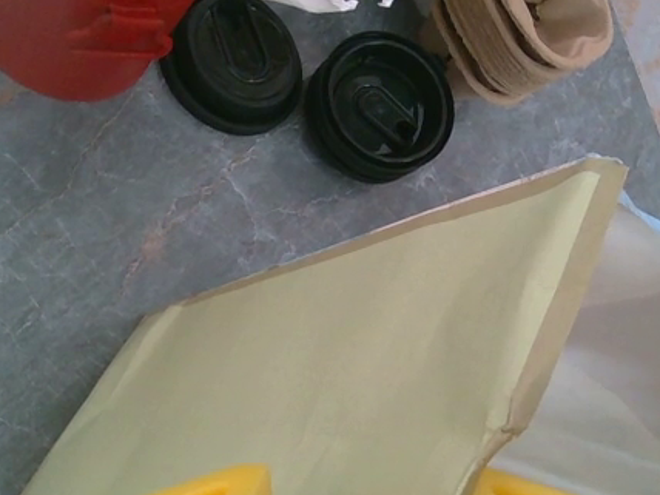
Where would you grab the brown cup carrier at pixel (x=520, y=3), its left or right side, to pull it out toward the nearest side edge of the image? right
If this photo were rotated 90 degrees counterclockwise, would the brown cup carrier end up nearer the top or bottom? top
